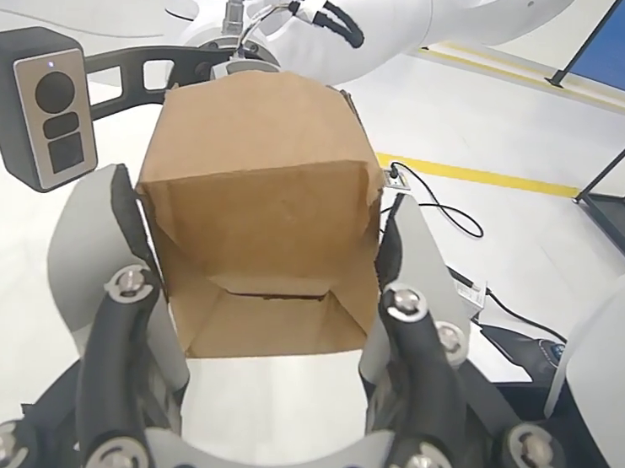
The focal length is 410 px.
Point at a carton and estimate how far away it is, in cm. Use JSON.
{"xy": [261, 188], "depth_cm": 10.7}
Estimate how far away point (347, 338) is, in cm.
13.1
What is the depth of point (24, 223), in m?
0.363
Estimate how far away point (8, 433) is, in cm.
6.9
